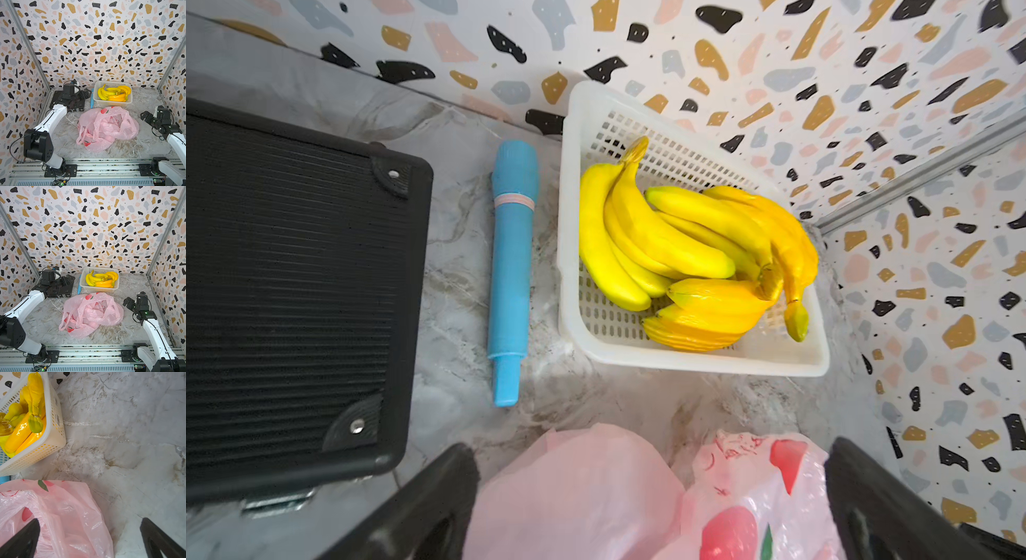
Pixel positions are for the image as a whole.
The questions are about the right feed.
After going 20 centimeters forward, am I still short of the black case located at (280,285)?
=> No
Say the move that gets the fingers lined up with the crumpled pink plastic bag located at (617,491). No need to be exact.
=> Translate 2 centimeters to the left and 16 centimeters down.
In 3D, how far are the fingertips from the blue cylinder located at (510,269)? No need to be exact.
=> Around 25 centimeters, I'd say.
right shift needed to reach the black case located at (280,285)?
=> No
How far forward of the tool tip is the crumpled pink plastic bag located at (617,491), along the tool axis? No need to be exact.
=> Estimated 9 centimeters.
